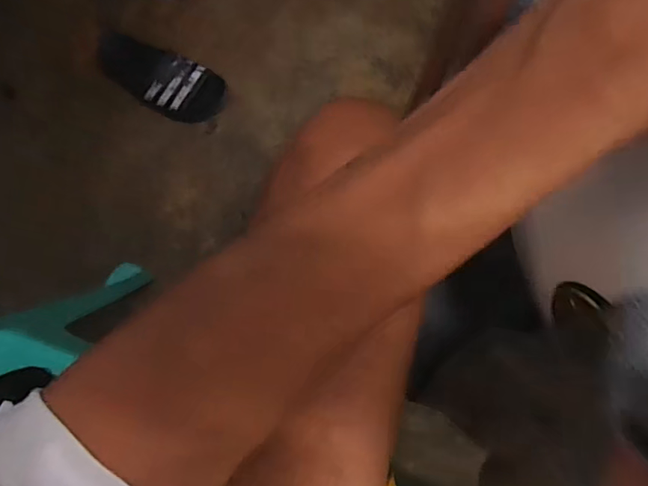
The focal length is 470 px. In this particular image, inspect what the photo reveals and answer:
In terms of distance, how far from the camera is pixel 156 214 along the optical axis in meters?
0.878

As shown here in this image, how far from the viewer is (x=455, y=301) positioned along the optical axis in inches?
12.89

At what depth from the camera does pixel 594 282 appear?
185mm

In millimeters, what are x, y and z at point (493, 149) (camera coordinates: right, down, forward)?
(48, -26, 134)

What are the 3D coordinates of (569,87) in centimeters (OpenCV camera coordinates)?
(6.4, -4.0, 12.3)

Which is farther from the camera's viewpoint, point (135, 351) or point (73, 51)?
point (73, 51)

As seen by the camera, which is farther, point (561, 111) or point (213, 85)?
point (213, 85)

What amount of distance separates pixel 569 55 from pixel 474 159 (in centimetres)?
3.5

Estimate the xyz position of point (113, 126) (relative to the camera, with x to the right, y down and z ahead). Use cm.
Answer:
(-38.3, -21.1, 86.1)

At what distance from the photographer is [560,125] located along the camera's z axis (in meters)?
0.124

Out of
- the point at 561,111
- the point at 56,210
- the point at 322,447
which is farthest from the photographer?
the point at 56,210

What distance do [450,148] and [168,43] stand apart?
2.870 ft

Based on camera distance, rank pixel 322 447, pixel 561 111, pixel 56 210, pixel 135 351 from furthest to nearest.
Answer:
1. pixel 56 210
2. pixel 322 447
3. pixel 135 351
4. pixel 561 111

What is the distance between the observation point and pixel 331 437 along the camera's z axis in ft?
0.787

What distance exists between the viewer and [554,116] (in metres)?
0.125

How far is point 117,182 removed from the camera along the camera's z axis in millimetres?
855

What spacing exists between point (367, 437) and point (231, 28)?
0.851 metres

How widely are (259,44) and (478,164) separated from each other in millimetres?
867

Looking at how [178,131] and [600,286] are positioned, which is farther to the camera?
[178,131]

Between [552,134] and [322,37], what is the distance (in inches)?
34.10

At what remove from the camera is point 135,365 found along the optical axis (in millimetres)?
165

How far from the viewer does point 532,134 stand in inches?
5.04

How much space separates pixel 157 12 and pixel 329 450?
2.861 ft
